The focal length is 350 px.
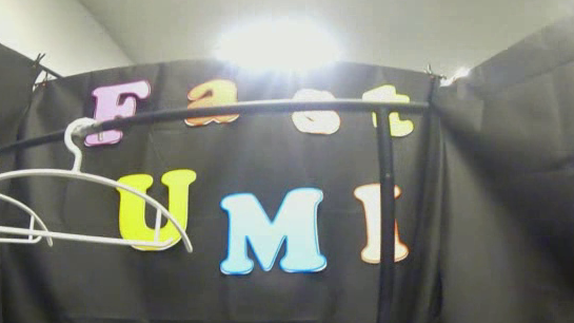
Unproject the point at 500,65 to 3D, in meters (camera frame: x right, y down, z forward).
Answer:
(0.701, -0.423, 0.948)

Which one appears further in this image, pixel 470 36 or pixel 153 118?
pixel 470 36

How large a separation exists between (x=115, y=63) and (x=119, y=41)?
25.4 centimetres

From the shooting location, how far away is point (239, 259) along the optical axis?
1009 millimetres

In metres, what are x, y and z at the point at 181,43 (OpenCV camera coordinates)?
(-0.940, -1.314, 2.940)

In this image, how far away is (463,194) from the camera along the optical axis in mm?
1014

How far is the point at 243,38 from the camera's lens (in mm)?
2930

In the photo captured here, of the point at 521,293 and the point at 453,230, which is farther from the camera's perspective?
the point at 453,230

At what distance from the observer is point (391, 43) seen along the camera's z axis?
286.7 cm

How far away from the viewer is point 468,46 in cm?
265.3

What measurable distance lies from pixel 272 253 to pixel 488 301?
2.224ft

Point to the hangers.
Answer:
(51, 172)

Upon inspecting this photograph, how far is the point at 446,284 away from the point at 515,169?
1.487 feet

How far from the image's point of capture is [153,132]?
122.8 centimetres

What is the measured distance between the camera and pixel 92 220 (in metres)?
1.04

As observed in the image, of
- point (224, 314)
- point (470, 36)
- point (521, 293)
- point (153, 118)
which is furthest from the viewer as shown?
point (470, 36)

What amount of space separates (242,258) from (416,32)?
265.9 centimetres

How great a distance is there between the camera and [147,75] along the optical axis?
1365 mm
